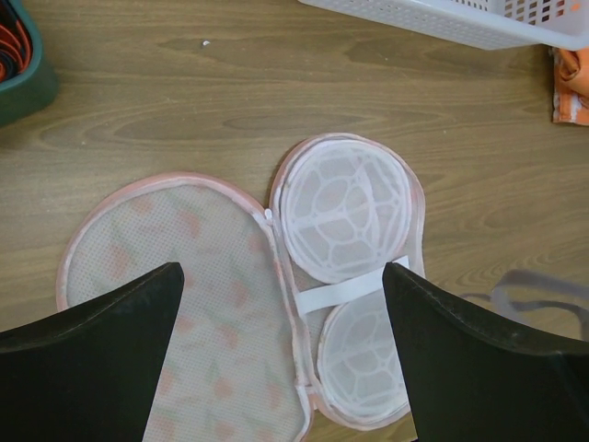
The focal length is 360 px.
The camera depth at the basket at (479,23) is 13 inches.
Laterally, the green tray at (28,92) lies away from the gripper tips by 7 inches to the left.
Lining my fingers up with the basket at (479,23) takes a sideways move of 7 inches to the right.
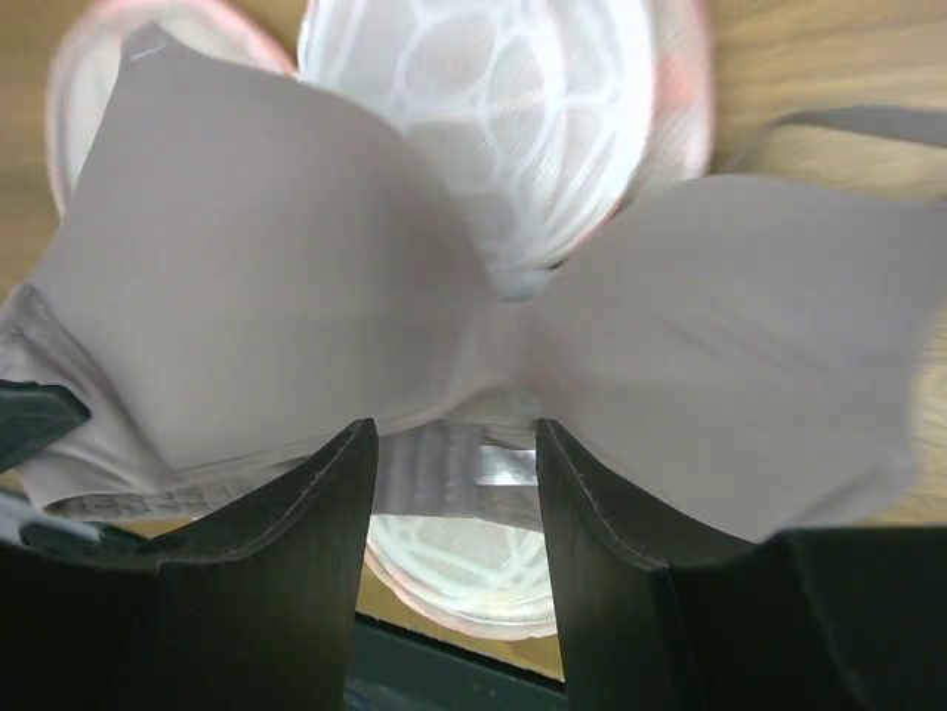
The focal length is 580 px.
The camera depth at the bra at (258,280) is 7 inches.
